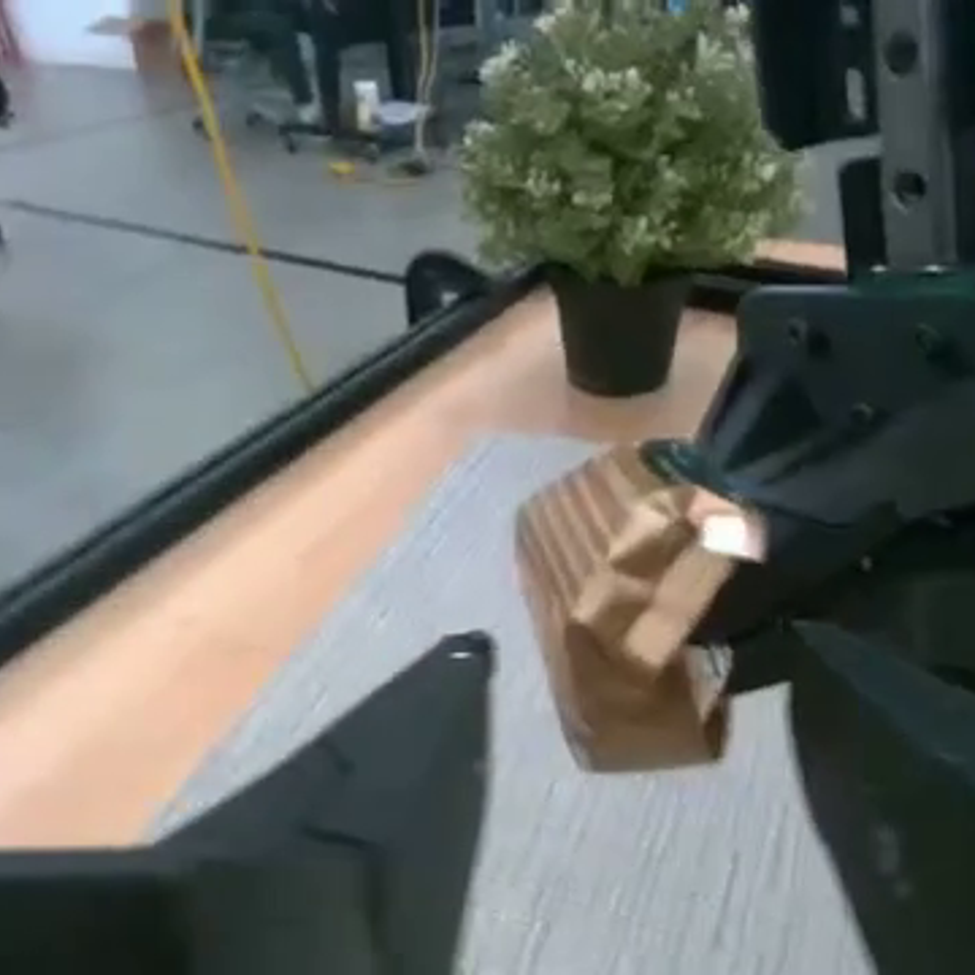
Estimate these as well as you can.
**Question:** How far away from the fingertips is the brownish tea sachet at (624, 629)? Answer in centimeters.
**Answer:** 0.9 centimeters.

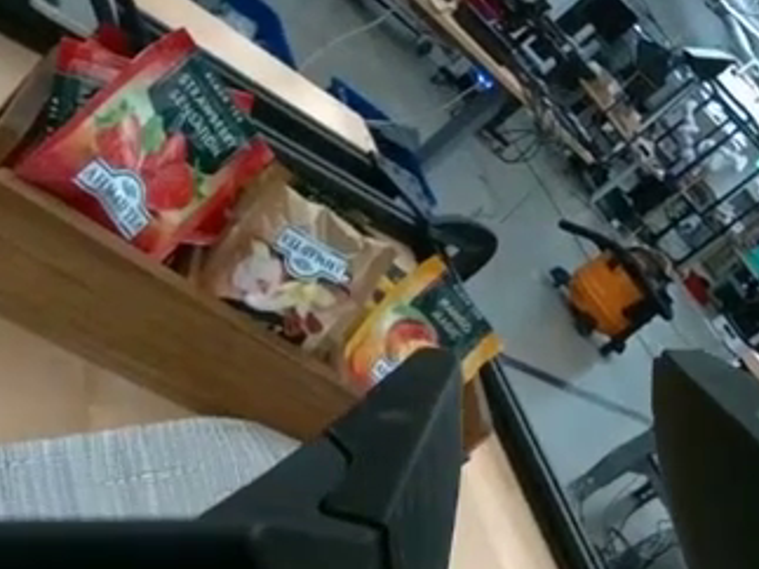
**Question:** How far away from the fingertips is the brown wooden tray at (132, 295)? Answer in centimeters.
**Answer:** 21.8 centimeters.

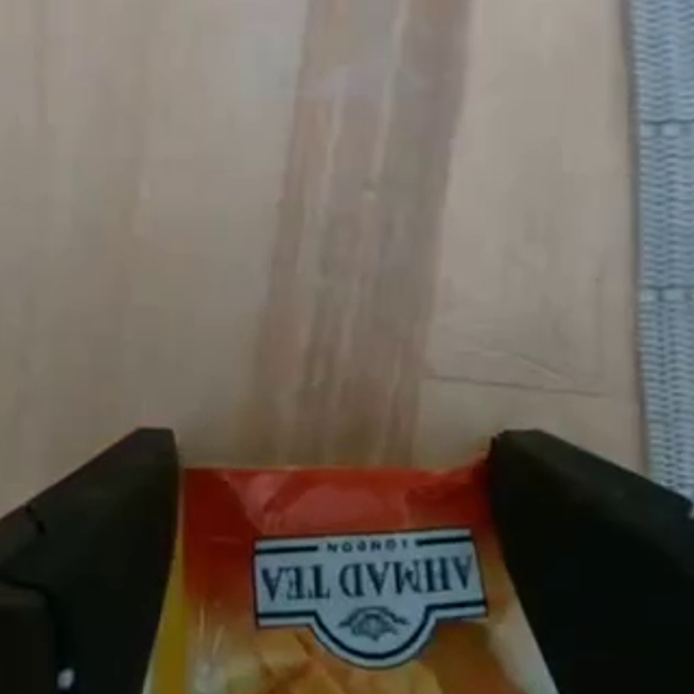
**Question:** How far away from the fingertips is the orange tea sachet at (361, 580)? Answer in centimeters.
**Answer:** 2.1 centimeters.

